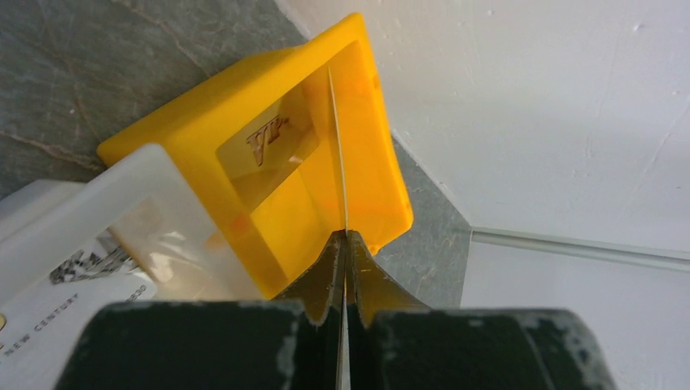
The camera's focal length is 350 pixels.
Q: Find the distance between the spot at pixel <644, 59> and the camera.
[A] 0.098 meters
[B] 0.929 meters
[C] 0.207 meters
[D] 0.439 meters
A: C
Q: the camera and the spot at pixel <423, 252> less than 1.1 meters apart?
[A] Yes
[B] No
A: A
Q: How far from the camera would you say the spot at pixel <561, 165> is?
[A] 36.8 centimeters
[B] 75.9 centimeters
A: A
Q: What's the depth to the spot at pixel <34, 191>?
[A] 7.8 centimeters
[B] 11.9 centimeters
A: B
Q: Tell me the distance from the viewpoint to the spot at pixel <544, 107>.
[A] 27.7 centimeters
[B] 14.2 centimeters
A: A
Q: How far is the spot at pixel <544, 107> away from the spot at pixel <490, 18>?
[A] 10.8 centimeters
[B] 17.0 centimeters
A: A
